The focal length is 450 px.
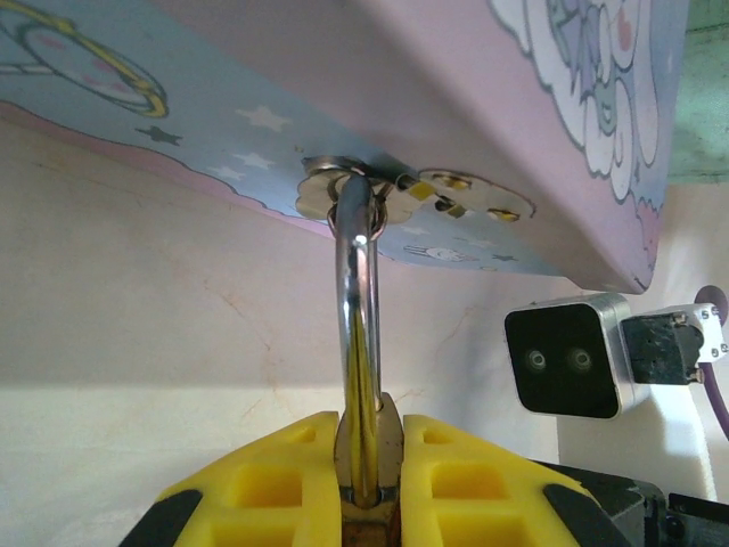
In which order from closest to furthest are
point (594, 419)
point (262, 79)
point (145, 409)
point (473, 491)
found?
point (262, 79)
point (473, 491)
point (145, 409)
point (594, 419)

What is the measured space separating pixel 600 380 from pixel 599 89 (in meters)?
0.12

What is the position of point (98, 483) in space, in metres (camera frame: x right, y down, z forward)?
(-0.053, 0.042, 0.087)

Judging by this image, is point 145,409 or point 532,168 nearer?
point 532,168

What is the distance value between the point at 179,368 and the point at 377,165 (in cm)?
6.7

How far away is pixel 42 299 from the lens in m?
0.08

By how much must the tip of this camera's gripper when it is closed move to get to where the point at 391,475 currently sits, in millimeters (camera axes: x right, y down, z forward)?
(2, -2, -22)

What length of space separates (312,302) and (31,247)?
2.66 inches

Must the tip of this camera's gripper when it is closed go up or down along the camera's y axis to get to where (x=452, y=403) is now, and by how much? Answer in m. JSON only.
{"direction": "down", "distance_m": 0.023}

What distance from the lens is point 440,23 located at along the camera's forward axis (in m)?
0.04

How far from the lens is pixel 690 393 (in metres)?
0.15

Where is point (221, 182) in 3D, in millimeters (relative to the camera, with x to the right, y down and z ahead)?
(-29, -17, 89)

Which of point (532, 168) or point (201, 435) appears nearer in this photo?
point (532, 168)

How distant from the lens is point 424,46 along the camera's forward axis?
3.6 cm

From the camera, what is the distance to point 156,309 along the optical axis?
0.09m

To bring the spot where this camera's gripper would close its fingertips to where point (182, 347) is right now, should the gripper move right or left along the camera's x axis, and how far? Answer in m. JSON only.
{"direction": "left", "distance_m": 0.042}

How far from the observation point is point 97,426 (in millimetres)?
86

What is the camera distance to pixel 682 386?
0.497 ft

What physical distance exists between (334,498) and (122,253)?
0.202 ft

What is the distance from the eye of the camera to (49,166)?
0.08 m

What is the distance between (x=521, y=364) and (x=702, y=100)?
196mm

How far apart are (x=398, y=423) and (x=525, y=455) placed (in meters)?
0.23

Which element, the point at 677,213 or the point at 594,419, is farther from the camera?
the point at 677,213

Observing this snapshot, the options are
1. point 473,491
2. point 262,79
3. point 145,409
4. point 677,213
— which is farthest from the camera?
point 677,213

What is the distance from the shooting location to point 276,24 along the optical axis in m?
0.04

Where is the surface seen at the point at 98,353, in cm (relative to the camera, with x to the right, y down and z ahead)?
(-5.1, 1.6, 8.5)

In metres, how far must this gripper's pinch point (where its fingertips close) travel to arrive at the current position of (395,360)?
0.07
